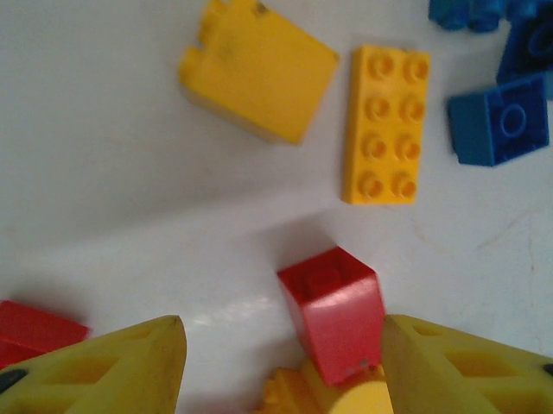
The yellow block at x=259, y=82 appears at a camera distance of 10.1 cm.
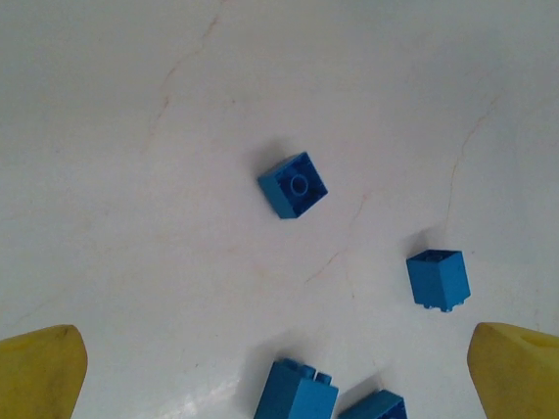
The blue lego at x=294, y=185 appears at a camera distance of 25.1 cm.
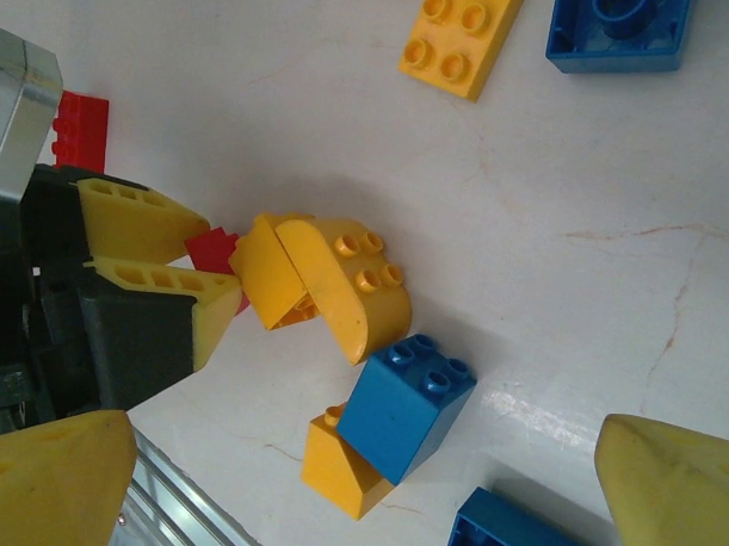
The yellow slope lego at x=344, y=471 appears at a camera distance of 18.3 cm.
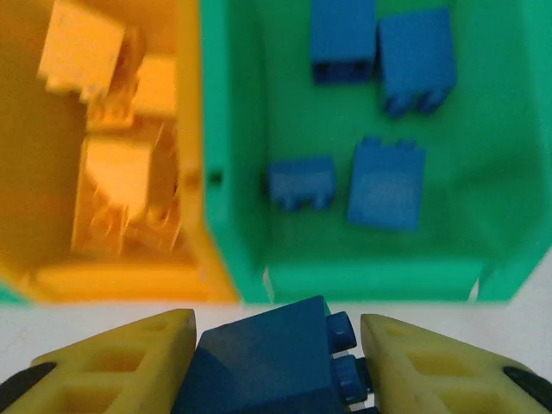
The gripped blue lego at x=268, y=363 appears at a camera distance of 7.7 cm.
